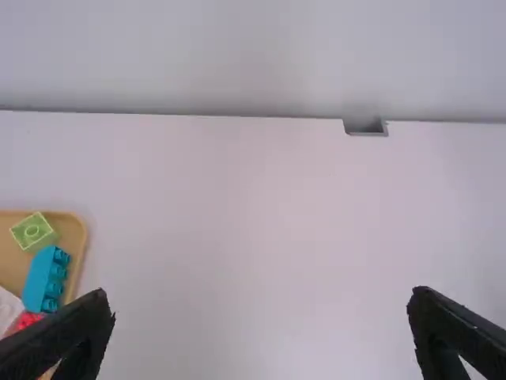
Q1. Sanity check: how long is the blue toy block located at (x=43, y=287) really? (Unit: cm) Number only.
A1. 6.1

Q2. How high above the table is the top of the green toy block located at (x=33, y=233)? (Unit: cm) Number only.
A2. 2.7

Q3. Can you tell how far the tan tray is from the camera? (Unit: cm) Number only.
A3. 34.2

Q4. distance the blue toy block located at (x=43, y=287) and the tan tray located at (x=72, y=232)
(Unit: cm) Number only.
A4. 7.2

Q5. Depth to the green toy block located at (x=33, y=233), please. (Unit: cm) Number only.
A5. 32.5

